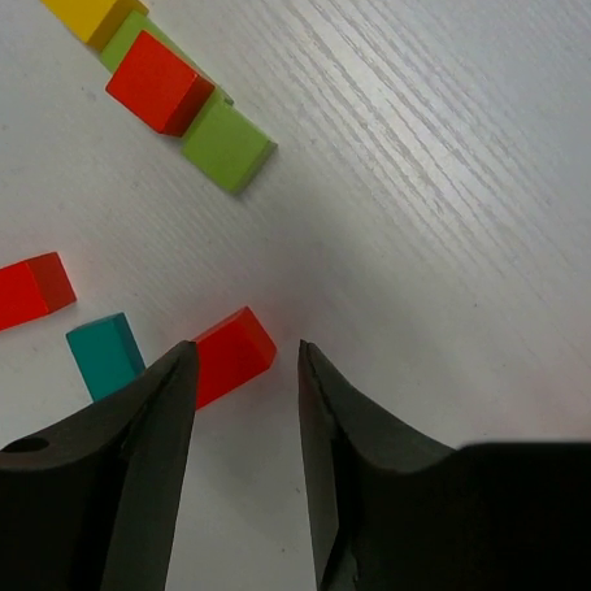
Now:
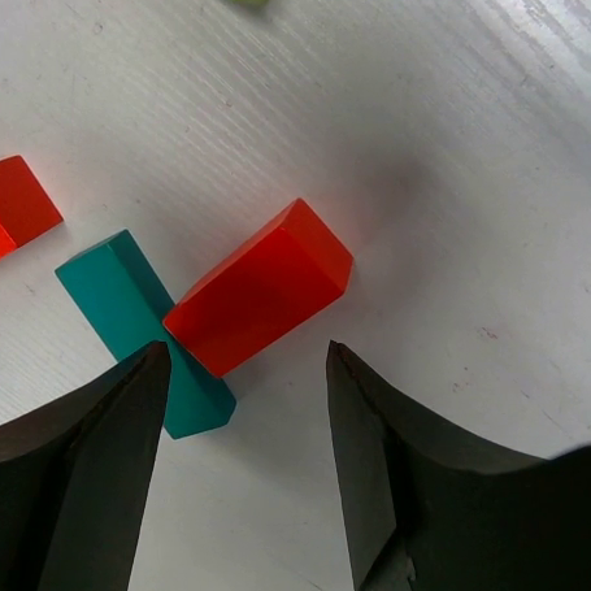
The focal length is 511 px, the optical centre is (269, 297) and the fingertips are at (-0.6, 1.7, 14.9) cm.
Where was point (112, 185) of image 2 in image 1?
[119, 281]
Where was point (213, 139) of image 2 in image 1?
[195, 261]
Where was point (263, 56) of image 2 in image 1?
[235, 218]
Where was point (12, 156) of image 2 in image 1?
[51, 252]
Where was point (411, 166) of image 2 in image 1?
[317, 296]
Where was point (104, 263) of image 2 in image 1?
[105, 332]
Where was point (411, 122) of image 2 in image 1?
[321, 269]
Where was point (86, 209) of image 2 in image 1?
[95, 295]
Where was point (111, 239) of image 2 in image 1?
[112, 317]
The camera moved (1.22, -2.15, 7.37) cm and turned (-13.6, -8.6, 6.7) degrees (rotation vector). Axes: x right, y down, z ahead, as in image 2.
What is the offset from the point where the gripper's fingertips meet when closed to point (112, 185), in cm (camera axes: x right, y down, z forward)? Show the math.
In image 1: (119, 281)
Lens distortion: small
Without the rotation = (119, 281) rotated by (13.6, 8.6, -6.7) degrees = (188, 172)
Shift in x = 188 - 112 = 76 px
Pixels from centre = 188 - 269 = -81 px
Depth = (focal length · move right - pixels from centre · move ahead) / shift = (511 · 1.22 - (-81) · 7.37) / 76 = (623.42 - (-596.97)) / 76 = 1220.39 / 76 = 16.1 cm
Right of the camera = (x - centre x) · depth / focal length = (112 - 269) · 16.1 / 511 = -4.9 cm
Down from the camera = (y - centre y) · depth / focal length = (185 - 297) · 16.1 / 511 = -3.5 cm
Offset = (right, down, depth) - fingertips = (-4.9, -3.5, 16.1) - (-0.6, 1.7, 14.9) = (-4.3, -5.2, 1.2) cm
Would the fingertips close on that exact spot? no
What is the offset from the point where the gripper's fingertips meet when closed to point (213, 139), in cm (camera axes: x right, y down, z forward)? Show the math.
In image 1: (195, 261)
Lens distortion: small
Without the rotation = (195, 261) rotated by (13.6, 8.6, -6.7) degrees = (260, 141)
Shift in x = 260 - 213 = 47 px
Pixels from centre = 260 - 269 = -9 px
Depth = (focal length · move right - pixels from centre · move ahead) / shift = (511 · 1.22 - (-9) · 7.37) / 47 = (623.42 - (-66.33)) / 47 = 689.75 / 47 = 14.7 cm
Right of the camera = (x - centre x) · depth / focal length = (213 - 269) · 14.7 / 511 = -1.6 cm
Down from the camera = (y - centre y) · depth / focal length = (139 - 297) · 14.7 / 511 = -4.5 cm
Offset = (right, down, depth) - fingertips = (-1.6, -4.5, 14.7) - (-0.6, 1.7, 14.9) = (-1.0, -6.2, -0.2) cm
Would the fingertips close on that exact spot? no
